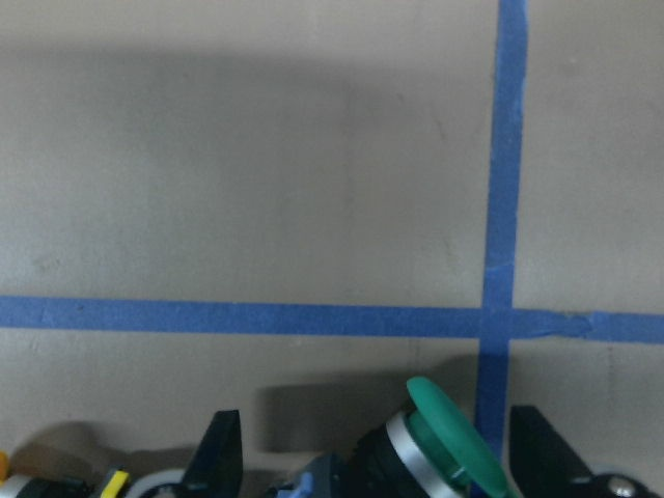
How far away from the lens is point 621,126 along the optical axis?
15.7 cm

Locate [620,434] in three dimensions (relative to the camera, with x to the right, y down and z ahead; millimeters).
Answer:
(96, 62, 161)

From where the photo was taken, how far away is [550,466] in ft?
0.392

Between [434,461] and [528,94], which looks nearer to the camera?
[434,461]

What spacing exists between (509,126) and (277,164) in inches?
2.98

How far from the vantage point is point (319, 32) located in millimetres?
152

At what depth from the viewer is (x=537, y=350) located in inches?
6.24

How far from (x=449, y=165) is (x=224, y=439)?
106mm

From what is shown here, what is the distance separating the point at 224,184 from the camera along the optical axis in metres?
0.152

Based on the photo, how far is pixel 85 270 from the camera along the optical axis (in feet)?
0.498

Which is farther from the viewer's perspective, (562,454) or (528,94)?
(528,94)

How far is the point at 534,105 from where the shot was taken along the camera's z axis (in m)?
0.155

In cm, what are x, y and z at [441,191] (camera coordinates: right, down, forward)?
(3.4, -1.9, 15.5)

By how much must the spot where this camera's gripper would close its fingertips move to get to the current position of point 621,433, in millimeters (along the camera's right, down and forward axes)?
(84, 4, 1)

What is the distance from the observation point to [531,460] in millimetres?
132

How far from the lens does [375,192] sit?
0.154 meters

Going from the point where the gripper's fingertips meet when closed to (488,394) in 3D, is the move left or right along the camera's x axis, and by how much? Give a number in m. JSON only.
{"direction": "right", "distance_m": 0.038}

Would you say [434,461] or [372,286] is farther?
[372,286]

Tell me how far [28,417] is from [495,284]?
0.513 ft

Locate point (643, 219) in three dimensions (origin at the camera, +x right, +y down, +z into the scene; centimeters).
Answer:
(10.2, -1.0, 15.8)

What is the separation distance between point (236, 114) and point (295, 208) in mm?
35

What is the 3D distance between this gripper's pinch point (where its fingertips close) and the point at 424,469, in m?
0.038

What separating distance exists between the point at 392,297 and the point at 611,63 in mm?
104

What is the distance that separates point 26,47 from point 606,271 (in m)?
0.198
